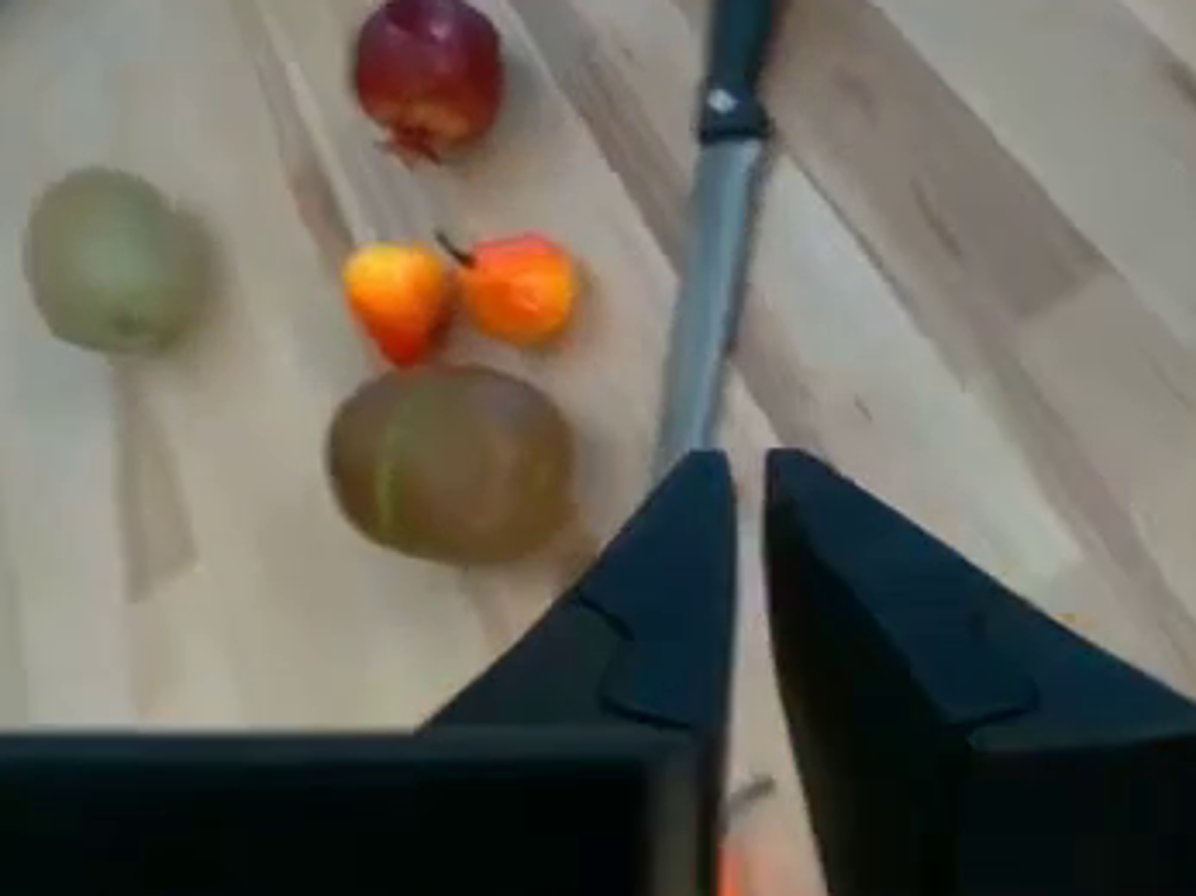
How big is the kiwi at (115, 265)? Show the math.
Real size ~ 6.4 cm
Endpoints: (115, 170), (115, 353)
Size in pixels = 353 - 170 = 183 px
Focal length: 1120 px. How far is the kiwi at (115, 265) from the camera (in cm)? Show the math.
Depth = focal length * real size / size in pixels = 1120 * 6.4 / 183 = 39.2 cm
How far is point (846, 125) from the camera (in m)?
0.303
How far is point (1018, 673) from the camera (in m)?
0.063
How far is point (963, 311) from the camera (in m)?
0.271
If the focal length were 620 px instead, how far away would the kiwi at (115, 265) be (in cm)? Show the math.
Depth = focal length * real size / size in pixels = 620 * 6.4 / 183 = 21.7 cm
